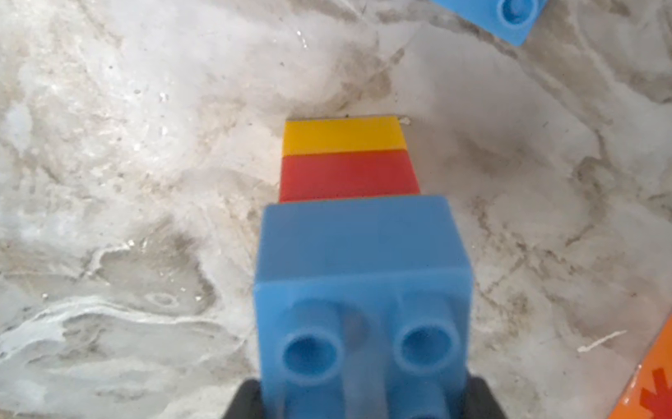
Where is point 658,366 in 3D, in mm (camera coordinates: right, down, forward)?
(113, 49, 201)

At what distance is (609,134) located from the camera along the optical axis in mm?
161

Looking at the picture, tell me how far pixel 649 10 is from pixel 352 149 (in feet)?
0.295

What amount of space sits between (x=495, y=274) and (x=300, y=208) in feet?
0.363

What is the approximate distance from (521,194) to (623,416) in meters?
0.099

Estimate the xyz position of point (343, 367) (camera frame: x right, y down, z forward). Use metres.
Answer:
(0.001, 0.021, 0.088)

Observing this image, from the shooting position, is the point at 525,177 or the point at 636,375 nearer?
the point at 525,177

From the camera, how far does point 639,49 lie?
5.79 inches

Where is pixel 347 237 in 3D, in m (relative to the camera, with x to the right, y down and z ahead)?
(0.002, 0.003, 0.088)

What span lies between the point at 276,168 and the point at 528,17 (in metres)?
0.080

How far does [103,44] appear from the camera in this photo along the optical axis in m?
0.141

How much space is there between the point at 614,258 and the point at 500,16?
10.4cm

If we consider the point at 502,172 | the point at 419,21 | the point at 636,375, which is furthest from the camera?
the point at 636,375

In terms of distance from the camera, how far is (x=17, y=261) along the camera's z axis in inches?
6.85

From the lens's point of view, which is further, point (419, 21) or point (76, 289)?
point (76, 289)

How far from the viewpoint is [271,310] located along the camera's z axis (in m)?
0.083

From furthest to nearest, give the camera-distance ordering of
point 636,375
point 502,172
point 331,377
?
point 636,375 → point 502,172 → point 331,377

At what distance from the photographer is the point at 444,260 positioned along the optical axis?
8.2 cm

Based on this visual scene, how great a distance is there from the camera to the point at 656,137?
16.2 cm

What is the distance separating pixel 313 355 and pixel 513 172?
0.104m

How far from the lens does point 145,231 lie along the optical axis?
17.1 centimetres

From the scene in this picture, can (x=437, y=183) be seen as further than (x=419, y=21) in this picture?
Yes

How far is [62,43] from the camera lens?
140 mm
